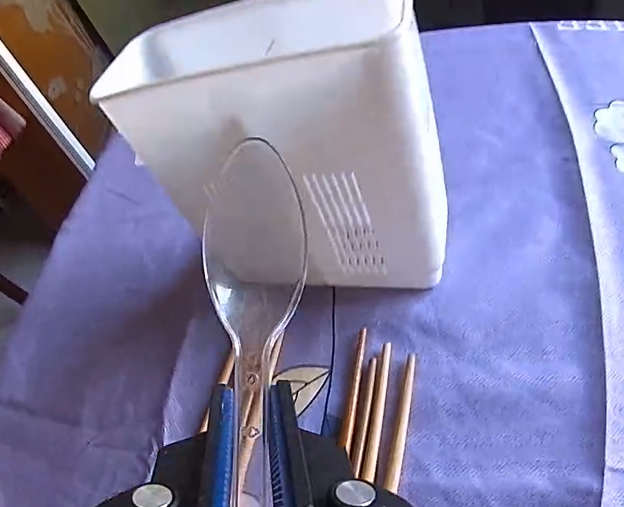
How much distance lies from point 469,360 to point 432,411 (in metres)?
0.032

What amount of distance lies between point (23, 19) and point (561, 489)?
5.084ft

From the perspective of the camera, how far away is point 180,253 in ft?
1.155

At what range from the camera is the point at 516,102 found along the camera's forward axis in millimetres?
347

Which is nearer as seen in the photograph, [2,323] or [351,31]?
[351,31]

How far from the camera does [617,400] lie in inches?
7.88

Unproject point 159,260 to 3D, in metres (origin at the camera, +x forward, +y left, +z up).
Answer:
(0.353, 0.112, -0.005)

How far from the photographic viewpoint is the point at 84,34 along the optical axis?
1.498 metres

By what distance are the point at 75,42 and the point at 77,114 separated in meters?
0.334

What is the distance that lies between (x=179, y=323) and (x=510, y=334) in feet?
0.664

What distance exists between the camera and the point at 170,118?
0.200 m

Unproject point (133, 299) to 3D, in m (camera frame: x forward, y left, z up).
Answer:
(0.337, 0.128, -0.032)

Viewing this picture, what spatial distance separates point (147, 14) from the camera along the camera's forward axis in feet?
5.021

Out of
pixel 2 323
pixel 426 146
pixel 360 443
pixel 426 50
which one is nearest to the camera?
pixel 426 146

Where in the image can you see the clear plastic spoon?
(253, 227)

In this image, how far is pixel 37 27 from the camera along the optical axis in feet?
3.932

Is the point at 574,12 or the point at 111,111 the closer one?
the point at 111,111

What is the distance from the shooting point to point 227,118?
19.3cm
